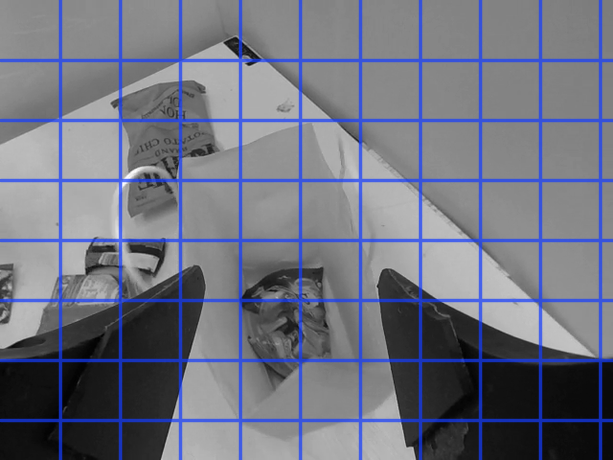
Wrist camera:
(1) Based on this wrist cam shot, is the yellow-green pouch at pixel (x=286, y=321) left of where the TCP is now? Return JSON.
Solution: {"value": true}
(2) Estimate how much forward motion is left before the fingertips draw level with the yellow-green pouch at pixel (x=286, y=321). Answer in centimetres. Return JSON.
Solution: {"value_cm": 12.2}
